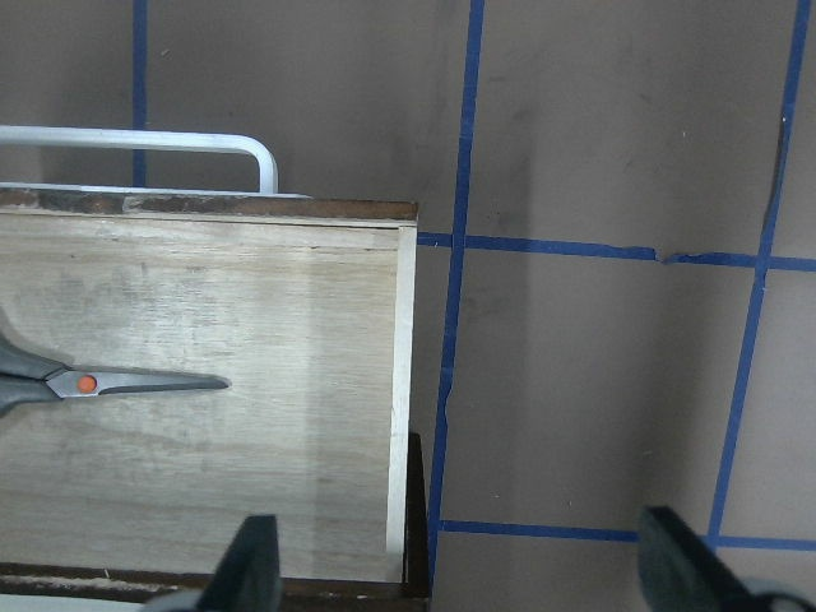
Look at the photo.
Seen from the wrist camera, the scissors located at column 29, row 376 is offset from the fingertips by 23.7 cm left.
Along the gripper's pointing direction, the scissors located at column 29, row 376 lies ahead of the fingertips by 18.8 cm.
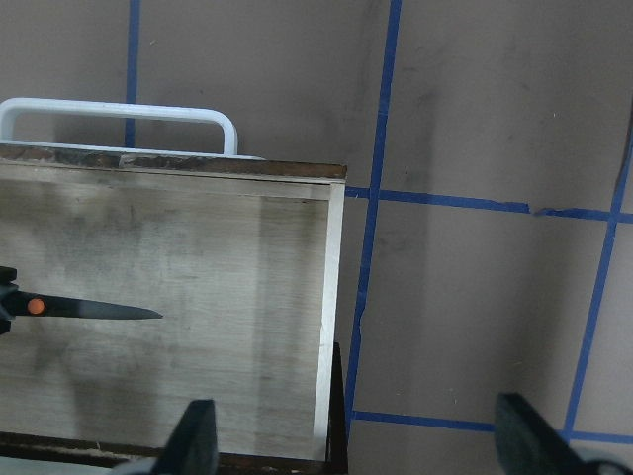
Seen from the wrist camera, the white handle is offset from the fingertips by 22.3 cm left.
Along the gripper's pointing direction, the white handle lies ahead of the fingertips by 16.5 cm.
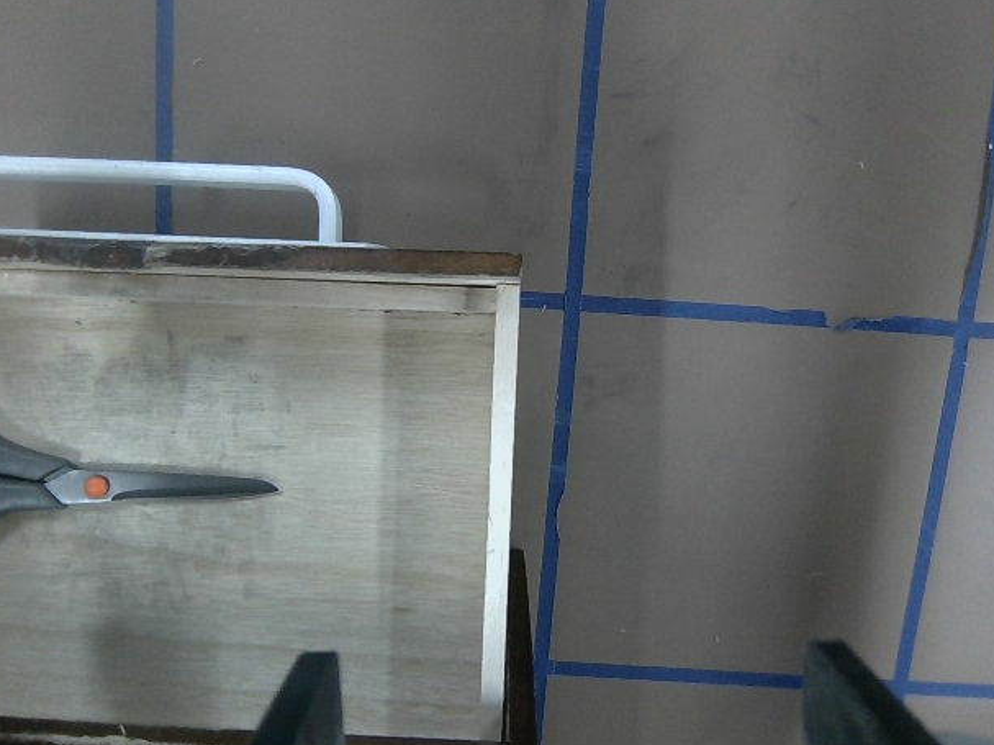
Seen from the wrist camera, the scissors located at column 25, row 480 is offset from the fingertips by 23.6 cm left.
Along the gripper's pointing direction, the scissors located at column 25, row 480 lies ahead of the fingertips by 18.8 cm.
